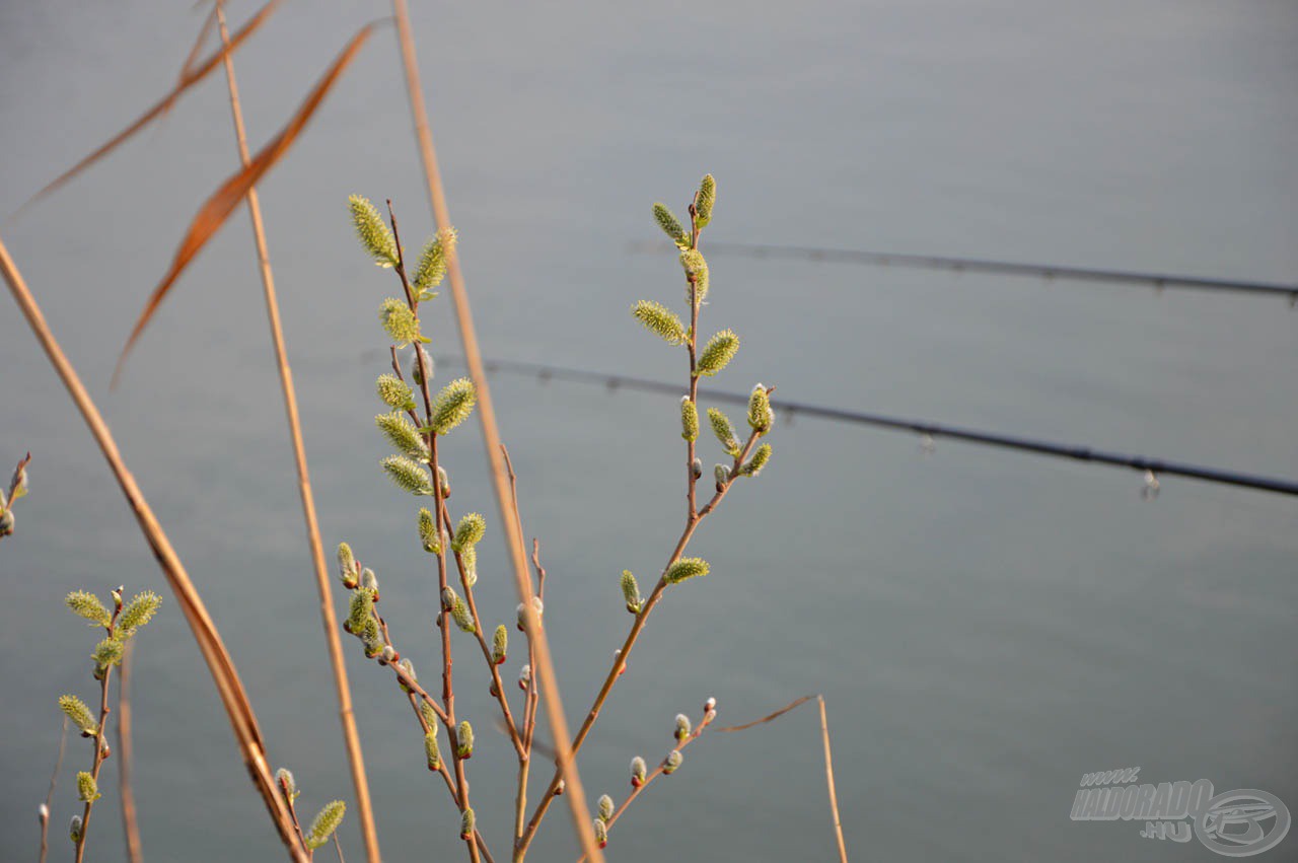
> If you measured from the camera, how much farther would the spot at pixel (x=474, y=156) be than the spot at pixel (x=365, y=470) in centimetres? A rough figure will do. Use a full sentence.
The range offset of the spot at pixel (x=474, y=156) beyond the spot at pixel (x=365, y=470) is 103 centimetres.
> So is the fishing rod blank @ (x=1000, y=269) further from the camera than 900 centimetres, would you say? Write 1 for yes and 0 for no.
0
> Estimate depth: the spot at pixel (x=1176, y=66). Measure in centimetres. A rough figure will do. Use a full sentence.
The camera's distance to the spot at pixel (x=1176, y=66) comes out to 418 centimetres.
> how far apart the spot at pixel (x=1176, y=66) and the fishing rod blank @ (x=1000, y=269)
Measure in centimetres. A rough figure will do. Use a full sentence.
Taking depth into account, the spot at pixel (x=1176, y=66) and the fishing rod blank @ (x=1000, y=269) are 86 centimetres apart.
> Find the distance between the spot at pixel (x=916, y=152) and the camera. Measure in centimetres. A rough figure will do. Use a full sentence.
From the viewpoint of this photo, the spot at pixel (x=916, y=152) is 421 centimetres away.
